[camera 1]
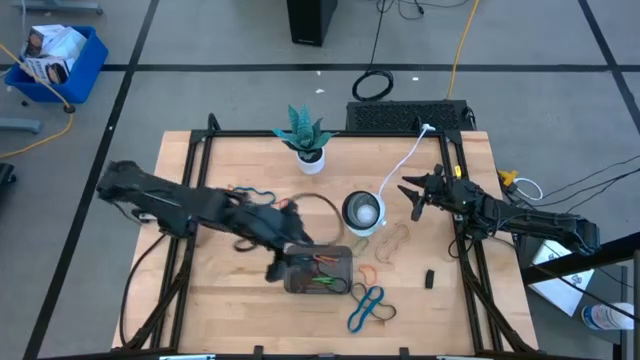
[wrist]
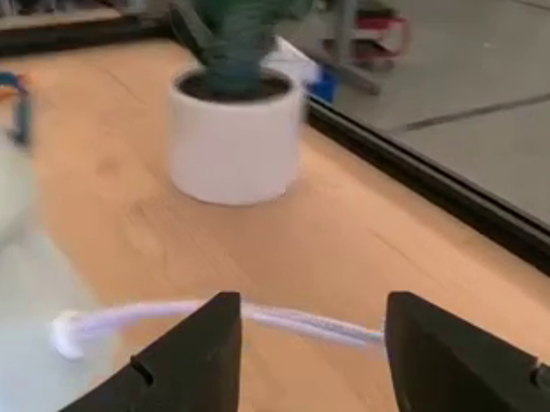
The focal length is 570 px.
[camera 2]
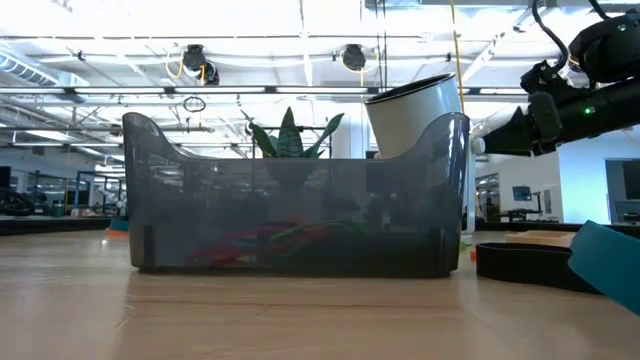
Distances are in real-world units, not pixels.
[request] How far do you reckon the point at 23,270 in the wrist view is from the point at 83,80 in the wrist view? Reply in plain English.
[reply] About 49.3 cm, straight-line.
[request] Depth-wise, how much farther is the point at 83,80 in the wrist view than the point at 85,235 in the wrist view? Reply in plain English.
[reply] Looks like 24.7 cm.
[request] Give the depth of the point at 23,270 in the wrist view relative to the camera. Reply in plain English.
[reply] About 15.2 cm from the camera.
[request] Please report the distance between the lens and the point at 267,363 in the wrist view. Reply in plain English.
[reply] Close to 26.8 cm.
